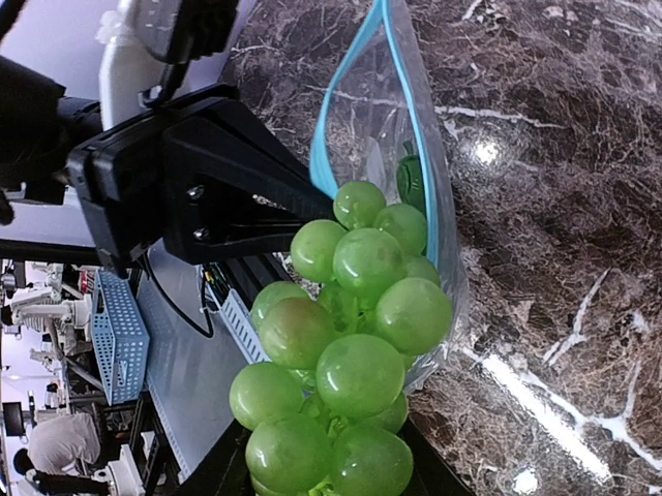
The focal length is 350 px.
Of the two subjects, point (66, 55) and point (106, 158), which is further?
point (66, 55)

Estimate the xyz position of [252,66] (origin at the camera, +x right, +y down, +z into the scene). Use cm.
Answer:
(-10.1, -26.9, 47.1)

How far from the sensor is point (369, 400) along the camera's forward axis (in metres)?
0.065

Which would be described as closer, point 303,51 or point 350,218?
point 350,218

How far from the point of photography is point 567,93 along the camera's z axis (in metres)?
0.185

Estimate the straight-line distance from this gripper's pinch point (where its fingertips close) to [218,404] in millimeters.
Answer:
427

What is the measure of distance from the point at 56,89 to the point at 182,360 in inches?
19.74

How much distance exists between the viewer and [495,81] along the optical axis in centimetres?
22.3

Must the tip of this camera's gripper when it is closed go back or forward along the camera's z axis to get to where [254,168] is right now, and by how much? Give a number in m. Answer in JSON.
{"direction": "forward", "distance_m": 0.032}

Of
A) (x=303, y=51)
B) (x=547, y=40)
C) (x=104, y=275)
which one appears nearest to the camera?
(x=547, y=40)

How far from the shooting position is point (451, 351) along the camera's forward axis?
237 mm

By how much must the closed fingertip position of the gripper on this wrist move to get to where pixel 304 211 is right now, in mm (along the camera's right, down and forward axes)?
(-7, -66, 38)

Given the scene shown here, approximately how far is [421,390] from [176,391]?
48.6 centimetres

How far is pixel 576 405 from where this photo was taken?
0.168 m

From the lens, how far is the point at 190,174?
0.127 meters

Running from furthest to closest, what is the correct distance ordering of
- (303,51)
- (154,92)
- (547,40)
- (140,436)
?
(140,436)
(303,51)
(547,40)
(154,92)

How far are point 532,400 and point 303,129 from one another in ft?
1.098

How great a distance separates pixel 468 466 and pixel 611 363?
12.7 cm

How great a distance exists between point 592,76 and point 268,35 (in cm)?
43.1

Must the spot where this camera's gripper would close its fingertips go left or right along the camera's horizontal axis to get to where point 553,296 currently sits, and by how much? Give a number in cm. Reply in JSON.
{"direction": "right", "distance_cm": 14.7}

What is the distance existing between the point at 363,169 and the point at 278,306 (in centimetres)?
24.5

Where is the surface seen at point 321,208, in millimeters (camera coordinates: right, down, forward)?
(0, -15, 129)

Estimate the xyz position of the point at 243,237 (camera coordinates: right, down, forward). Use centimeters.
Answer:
(-3.3, -0.5, 14.9)

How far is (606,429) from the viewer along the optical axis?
15.0 cm

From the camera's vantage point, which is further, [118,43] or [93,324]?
[93,324]

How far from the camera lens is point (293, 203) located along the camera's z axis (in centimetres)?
13.0

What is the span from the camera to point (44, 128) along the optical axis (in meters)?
0.134
